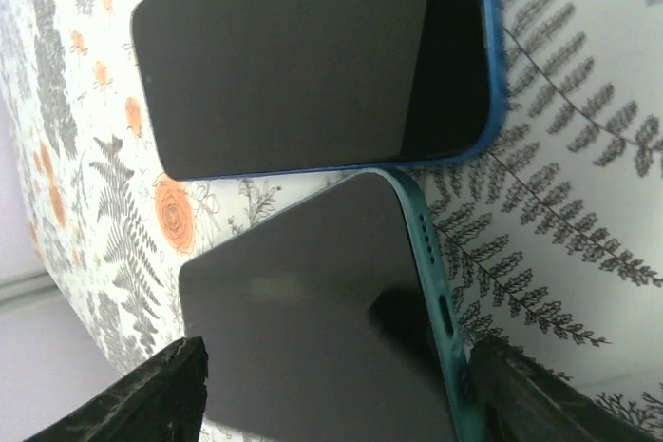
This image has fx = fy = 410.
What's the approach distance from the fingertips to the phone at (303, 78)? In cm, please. I'd say 4.5 centimetres.
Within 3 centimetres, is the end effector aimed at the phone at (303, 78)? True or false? false
